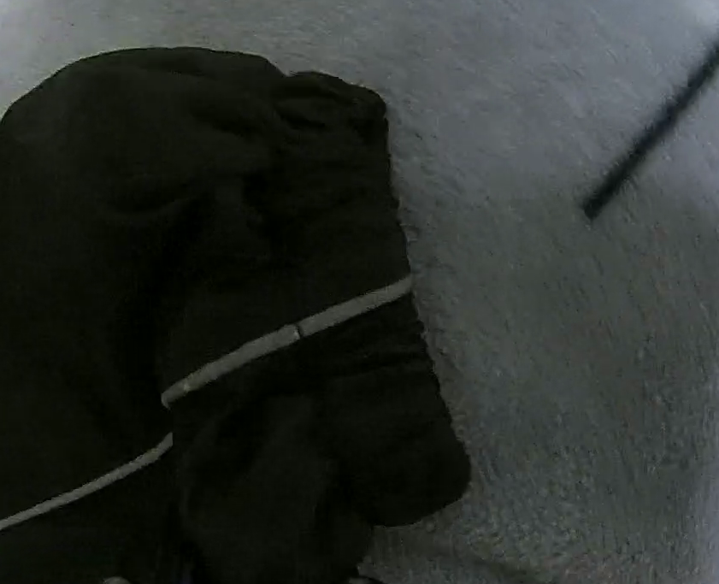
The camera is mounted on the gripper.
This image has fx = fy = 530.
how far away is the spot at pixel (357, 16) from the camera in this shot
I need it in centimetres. 13 centimetres
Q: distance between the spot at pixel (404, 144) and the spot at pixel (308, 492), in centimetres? 8 centimetres
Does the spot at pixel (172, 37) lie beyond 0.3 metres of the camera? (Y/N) N
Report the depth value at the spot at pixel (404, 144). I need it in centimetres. 12 centimetres
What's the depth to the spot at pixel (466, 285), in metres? 0.12 metres
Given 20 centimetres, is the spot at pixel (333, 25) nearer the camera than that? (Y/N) Y
